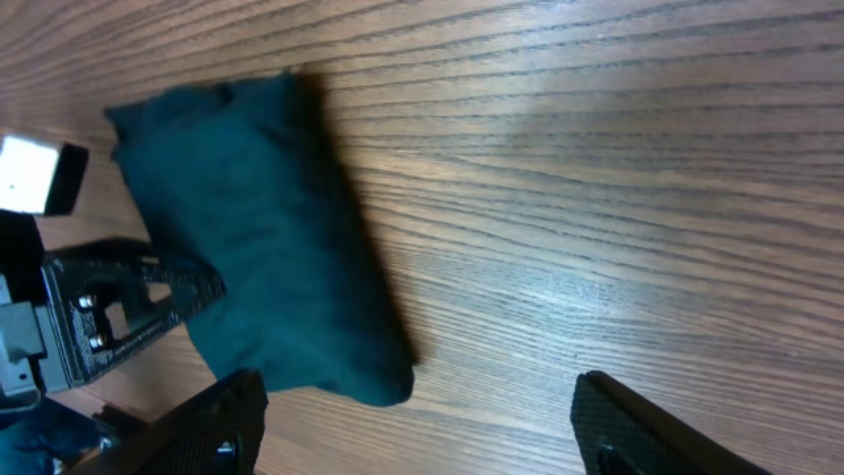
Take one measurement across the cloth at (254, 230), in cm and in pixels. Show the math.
Actual size: about 18.4 cm
Edges: (201, 88), (312, 384)
Size in the image = sqrt((312 - 201)^2 + (384 - 88)^2) = 316 px
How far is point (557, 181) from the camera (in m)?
0.188
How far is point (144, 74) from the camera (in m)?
0.265
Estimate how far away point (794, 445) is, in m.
0.196
